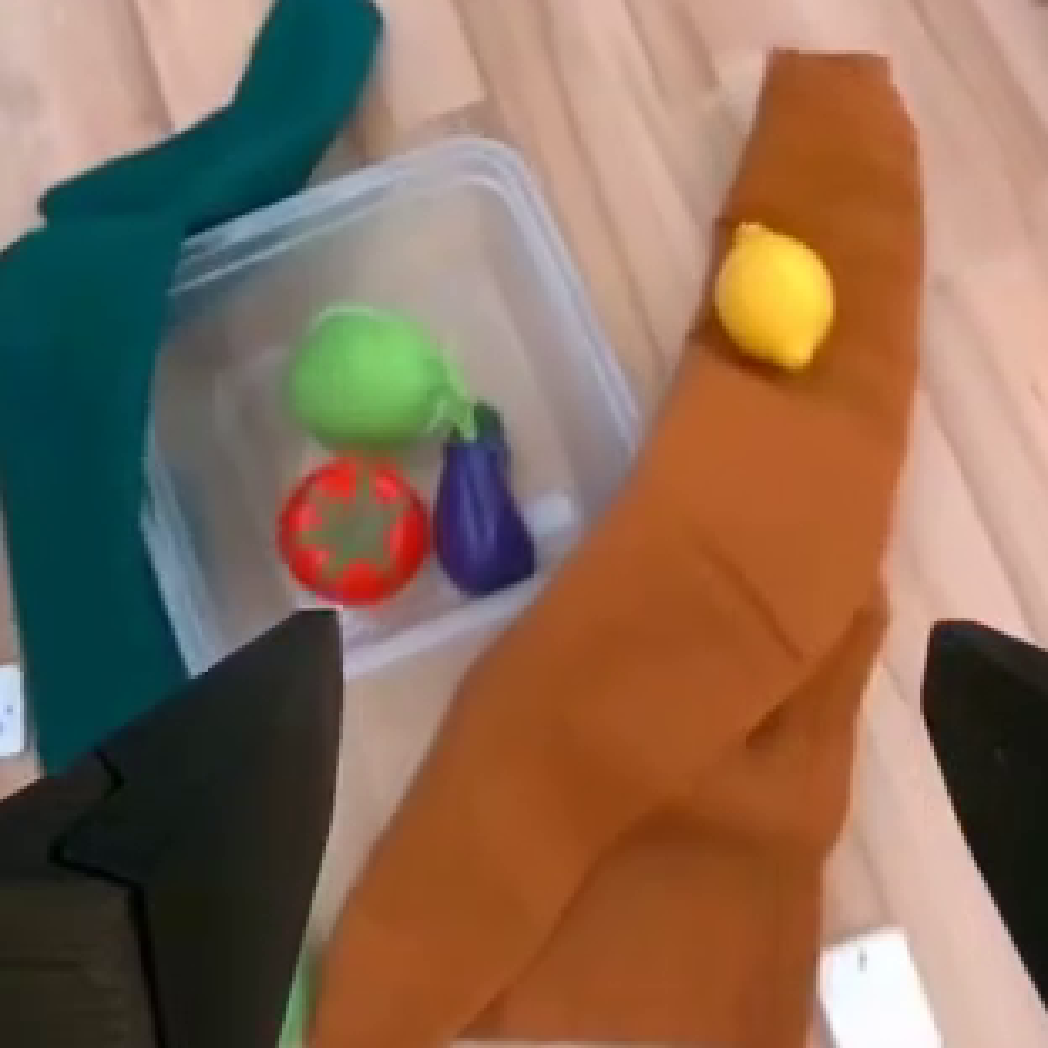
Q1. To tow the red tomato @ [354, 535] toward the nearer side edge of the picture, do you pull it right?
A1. No.

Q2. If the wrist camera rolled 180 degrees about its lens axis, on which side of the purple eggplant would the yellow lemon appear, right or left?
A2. Left.

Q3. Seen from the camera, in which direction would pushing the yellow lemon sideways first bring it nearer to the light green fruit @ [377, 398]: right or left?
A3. Left.

